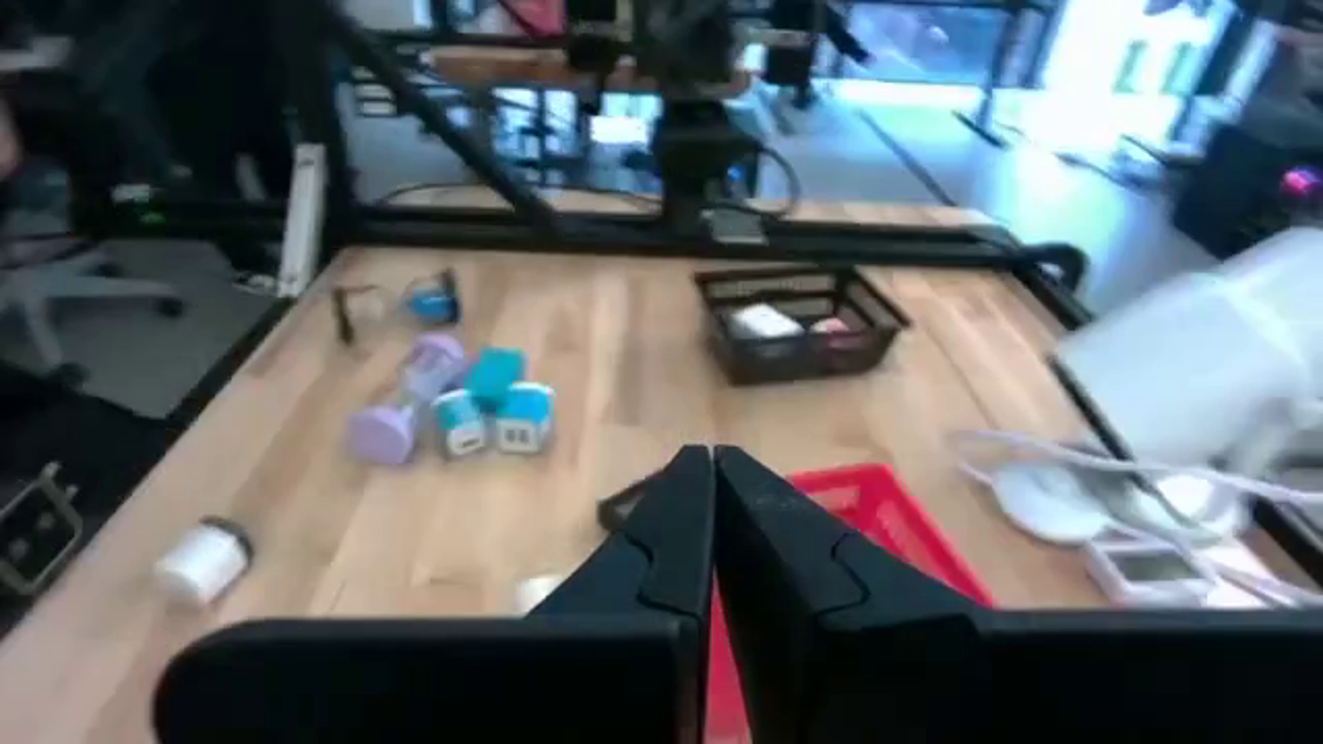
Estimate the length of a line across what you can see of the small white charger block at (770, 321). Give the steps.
True span: about 5.3 cm
Edges: (730, 321), (794, 321)
Span in pixels = 794 - 730 = 64 px
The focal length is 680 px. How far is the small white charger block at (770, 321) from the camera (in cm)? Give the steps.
Depth = focal length * true span / span in pixels = 680 * 5.3 / 64 = 56.3 cm
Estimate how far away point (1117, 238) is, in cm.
276.3
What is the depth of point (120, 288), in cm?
201.5
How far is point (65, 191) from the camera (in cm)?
68.5
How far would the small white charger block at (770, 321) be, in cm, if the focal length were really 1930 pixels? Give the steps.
Depth = focal length * true span / span in pixels = 1930 * 5.3 / 64 = 159.8 cm
